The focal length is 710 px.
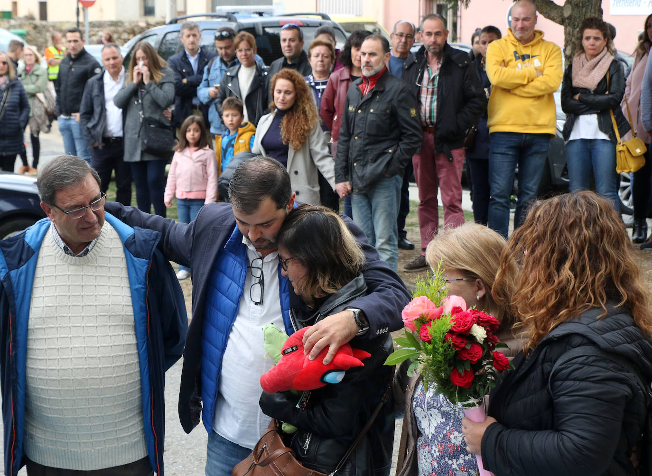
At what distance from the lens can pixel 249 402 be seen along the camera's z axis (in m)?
2.72

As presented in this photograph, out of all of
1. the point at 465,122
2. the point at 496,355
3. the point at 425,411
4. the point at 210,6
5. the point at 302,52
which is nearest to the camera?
the point at 496,355

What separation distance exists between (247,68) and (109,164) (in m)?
2.18

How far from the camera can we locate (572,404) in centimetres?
195

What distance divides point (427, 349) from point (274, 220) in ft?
2.62

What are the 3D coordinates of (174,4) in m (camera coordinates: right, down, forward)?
(-6.62, -10.23, 30.88)

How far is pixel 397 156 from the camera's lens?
605 centimetres

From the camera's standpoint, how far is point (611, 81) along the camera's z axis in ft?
21.6

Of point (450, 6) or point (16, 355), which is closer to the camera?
point (16, 355)

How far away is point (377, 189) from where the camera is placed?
20.3ft

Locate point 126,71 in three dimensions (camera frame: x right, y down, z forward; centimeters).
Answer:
(-240, -201, 854)

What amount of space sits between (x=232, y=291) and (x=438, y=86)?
4319mm

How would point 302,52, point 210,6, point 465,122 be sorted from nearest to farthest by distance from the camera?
point 465,122
point 302,52
point 210,6

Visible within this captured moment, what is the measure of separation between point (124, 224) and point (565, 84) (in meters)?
5.12

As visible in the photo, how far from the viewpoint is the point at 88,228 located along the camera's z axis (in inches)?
110

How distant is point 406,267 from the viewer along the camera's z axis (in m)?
6.93

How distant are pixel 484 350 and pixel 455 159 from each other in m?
4.62

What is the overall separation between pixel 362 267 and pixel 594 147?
492 cm

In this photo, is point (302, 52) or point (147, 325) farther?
point (302, 52)

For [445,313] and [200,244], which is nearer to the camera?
[445,313]

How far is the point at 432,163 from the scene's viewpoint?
6801mm

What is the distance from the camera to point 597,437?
1921mm

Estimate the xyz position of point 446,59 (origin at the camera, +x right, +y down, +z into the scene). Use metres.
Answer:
(1.12, -1.66, 6.59)
